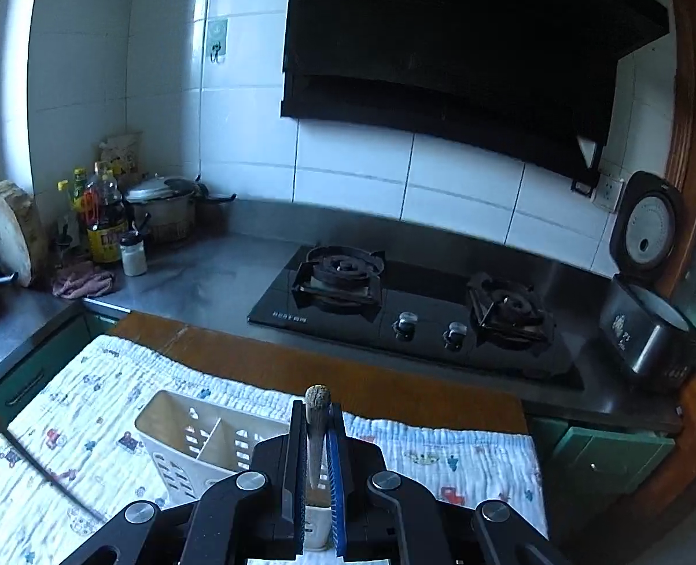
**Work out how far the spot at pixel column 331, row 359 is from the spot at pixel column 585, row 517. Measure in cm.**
85.7

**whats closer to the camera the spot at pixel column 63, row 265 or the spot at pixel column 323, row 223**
spot at pixel column 63, row 265

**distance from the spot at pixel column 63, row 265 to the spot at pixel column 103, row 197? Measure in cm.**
21.2

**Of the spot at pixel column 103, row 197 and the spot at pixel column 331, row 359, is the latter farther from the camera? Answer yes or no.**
no

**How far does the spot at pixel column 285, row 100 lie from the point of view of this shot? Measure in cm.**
88.4

